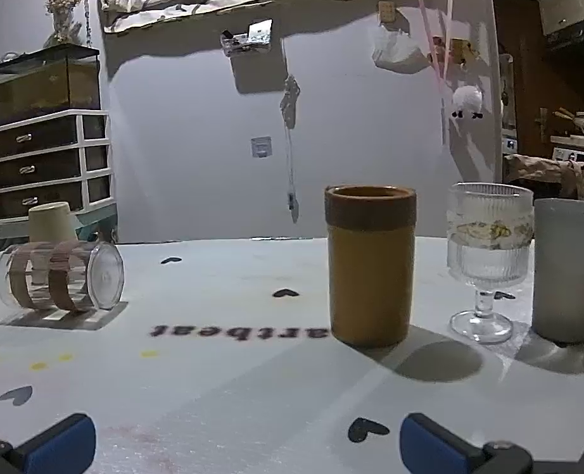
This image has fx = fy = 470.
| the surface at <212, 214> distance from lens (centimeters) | 136.5 |
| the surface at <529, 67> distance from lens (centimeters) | 299.8 |
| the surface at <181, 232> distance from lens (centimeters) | 138.4 |
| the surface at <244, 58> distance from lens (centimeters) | 125.1 |
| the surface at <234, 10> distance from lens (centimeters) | 121.2 |
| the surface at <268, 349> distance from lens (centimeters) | 36.7 |
